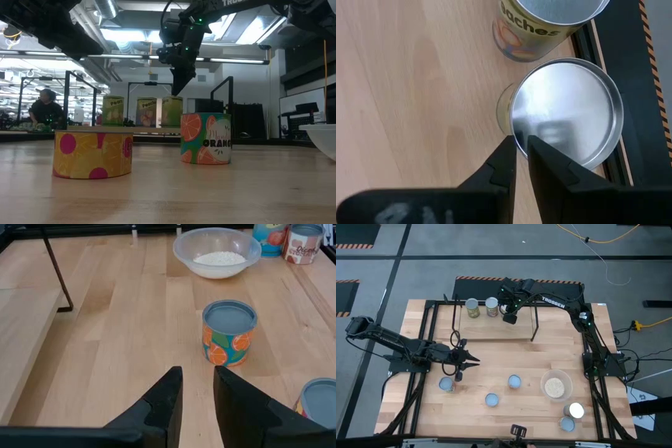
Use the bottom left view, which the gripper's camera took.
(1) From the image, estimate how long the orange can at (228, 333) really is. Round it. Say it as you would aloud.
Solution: eight centimetres
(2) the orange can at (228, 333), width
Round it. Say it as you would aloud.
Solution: six centimetres
